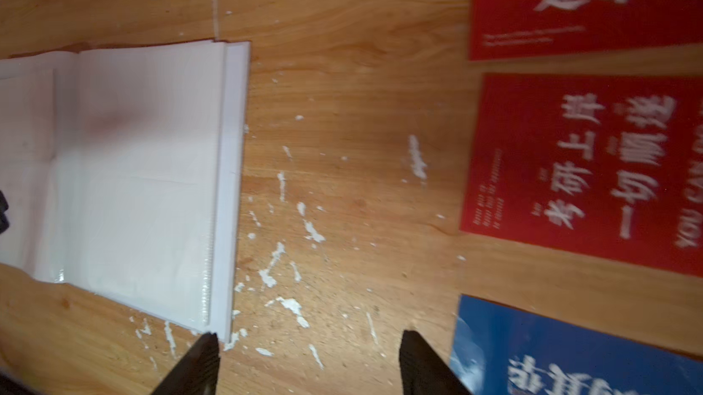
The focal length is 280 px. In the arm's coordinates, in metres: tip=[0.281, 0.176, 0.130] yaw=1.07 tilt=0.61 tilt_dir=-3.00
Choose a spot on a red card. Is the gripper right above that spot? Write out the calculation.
Red card: pixel (596, 174)
Spot straight below the gripper: (374, 267)
Gap right in the picture ≈ 0.120 m
Gap up in the picture ≈ 0.059 m
Picture right, in the arm's axes = (cos(yaw), sin(yaw)) = (cos(1.07), sin(1.07)) = (0.480, 0.877)
Picture up, in the arm's axes = (-sin(yaw), cos(yaw)) = (-0.877, 0.480)
Move = gap right · picture right + gap up · picture up = 0.120 · (0.480, 0.877) + 0.059 · (-0.877, 0.480) = (0.006, 0.134) m
Goal = tip + move = (0.281, 0.176) + (0.006, 0.134) = (0.287, 0.310) m
Distance to move = √(0.006² + 0.134²) = 0.134 m
Lined up (within 0.02 m)? 0.134 ≥ 0.02, so no
